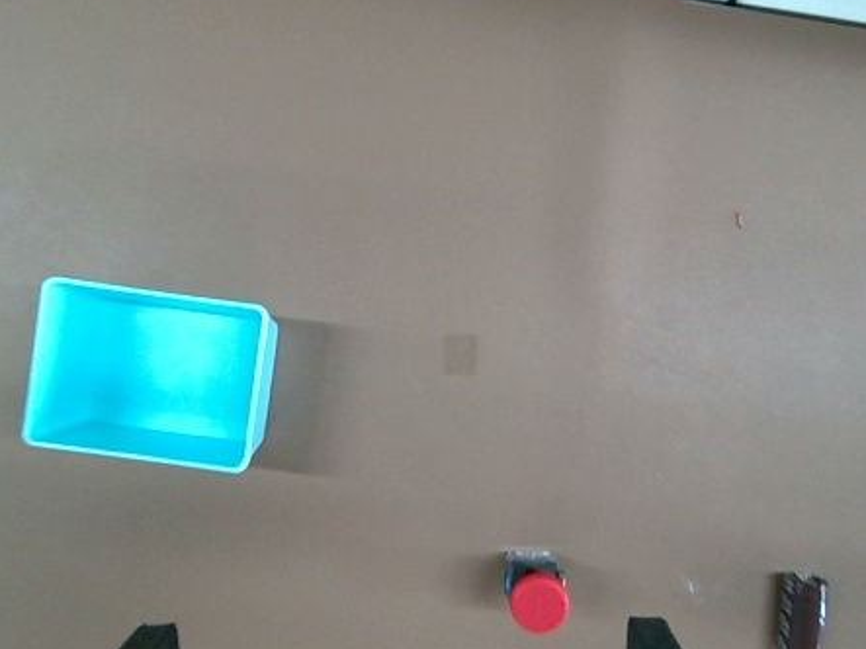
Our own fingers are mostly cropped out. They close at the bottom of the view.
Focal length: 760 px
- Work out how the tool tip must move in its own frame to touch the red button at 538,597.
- right: 6.3cm; down: 12.4cm; forward: 31.5cm
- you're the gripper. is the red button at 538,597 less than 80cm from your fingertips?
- yes
